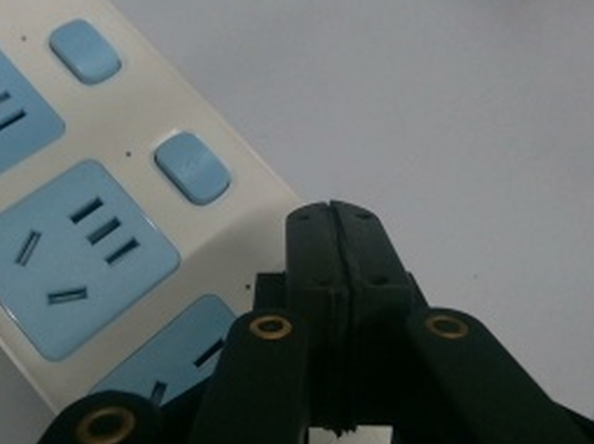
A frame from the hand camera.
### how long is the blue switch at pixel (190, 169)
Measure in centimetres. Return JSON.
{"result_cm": 1.9}

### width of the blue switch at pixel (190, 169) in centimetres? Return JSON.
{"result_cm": 1.2}

